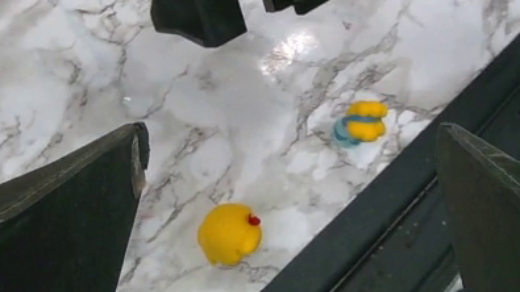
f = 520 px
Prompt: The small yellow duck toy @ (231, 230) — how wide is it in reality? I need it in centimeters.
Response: 4.1cm

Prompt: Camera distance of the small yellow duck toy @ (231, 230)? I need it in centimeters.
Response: 31.4cm

